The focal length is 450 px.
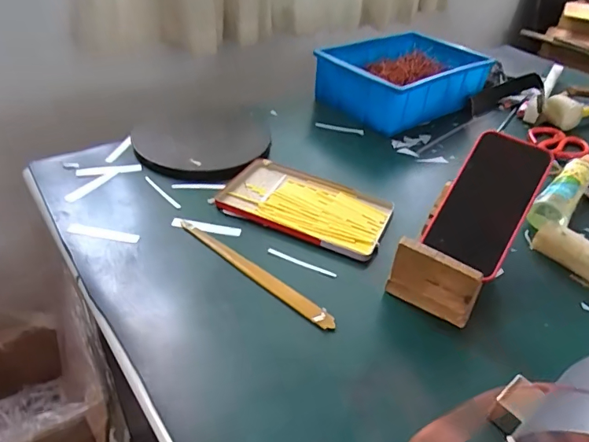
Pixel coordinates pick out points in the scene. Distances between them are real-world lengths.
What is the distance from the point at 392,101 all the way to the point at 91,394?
62.3 cm

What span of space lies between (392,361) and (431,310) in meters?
0.070

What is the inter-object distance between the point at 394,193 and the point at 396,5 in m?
0.811

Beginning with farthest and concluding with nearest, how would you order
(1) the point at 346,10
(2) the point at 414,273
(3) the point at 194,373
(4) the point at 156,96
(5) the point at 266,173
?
(1) the point at 346,10 → (4) the point at 156,96 → (5) the point at 266,173 → (2) the point at 414,273 → (3) the point at 194,373

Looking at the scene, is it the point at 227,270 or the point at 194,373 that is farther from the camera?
the point at 227,270

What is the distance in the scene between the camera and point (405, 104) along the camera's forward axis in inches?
26.85

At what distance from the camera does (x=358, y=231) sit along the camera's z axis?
20.62 inches

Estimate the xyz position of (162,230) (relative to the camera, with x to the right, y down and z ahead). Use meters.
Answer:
(-0.146, 0.010, 0.494)

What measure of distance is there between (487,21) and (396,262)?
1.545m

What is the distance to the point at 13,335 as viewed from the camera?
0.881 m

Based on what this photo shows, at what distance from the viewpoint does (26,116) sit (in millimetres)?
1209

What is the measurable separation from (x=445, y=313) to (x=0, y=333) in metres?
0.865

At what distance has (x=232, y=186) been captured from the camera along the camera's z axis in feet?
1.861

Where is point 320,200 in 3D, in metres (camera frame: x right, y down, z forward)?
(0.033, -0.026, 0.565)

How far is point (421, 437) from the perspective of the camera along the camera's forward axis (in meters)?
0.341

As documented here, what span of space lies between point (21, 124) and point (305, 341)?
1187 millimetres

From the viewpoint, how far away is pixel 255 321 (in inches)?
16.31

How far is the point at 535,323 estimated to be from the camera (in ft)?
1.441

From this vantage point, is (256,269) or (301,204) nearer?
(256,269)

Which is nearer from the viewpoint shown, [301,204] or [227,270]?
[227,270]

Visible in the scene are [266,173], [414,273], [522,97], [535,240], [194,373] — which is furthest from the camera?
[522,97]

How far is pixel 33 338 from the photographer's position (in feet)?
2.911

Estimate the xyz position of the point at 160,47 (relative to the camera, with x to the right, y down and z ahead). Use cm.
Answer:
(-28.9, -37.2, 95.9)
